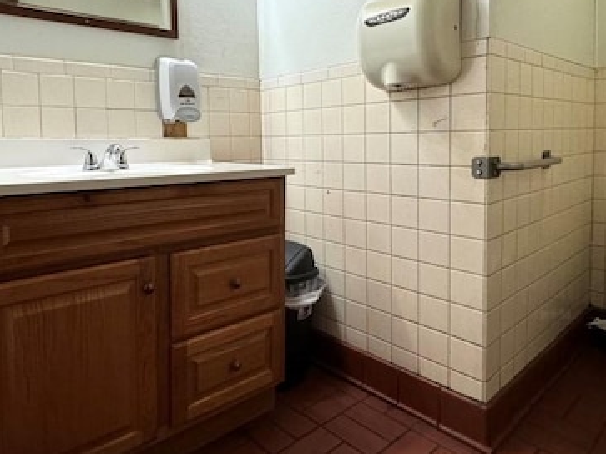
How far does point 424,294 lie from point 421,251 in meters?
0.14

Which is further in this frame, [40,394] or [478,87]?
[478,87]

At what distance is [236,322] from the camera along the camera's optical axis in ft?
4.36

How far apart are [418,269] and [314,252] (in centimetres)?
48

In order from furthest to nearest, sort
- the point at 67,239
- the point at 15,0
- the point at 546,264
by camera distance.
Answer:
the point at 546,264
the point at 15,0
the point at 67,239

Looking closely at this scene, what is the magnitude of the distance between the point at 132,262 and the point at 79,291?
0.13m

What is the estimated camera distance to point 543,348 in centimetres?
173

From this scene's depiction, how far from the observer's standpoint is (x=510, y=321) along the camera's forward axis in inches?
58.3

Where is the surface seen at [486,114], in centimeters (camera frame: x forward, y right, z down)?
(123, 52, -33)

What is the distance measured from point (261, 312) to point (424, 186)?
2.15 ft

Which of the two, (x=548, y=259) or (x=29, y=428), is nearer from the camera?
(x=29, y=428)

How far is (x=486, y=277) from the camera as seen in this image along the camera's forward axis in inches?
52.0

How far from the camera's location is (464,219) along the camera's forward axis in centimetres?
133

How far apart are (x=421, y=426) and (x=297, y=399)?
1.38 ft

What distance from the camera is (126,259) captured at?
1064 millimetres

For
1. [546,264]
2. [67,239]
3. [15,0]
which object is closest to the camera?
[67,239]

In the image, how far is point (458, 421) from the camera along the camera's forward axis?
4.83ft

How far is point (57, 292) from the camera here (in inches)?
38.4

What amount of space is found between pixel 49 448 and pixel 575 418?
1577 millimetres

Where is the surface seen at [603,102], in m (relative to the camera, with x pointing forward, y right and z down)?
(1.91, 1.31, -0.56)

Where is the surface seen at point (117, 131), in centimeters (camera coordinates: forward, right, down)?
(148, -67, -35)

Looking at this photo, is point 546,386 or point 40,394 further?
point 546,386

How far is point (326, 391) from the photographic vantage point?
5.65 ft
